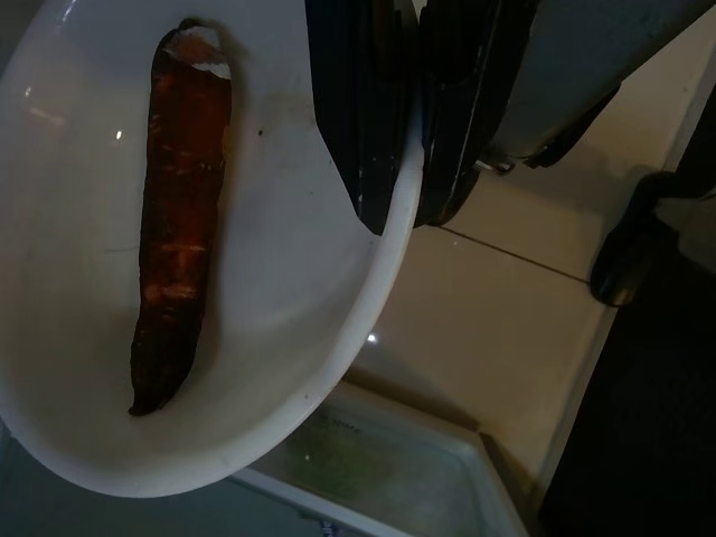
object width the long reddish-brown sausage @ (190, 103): 2.3 centimetres.
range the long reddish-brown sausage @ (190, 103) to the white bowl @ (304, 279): 7.1 centimetres.
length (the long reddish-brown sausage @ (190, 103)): 12.2 centimetres.
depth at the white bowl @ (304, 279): 12.5 centimetres.
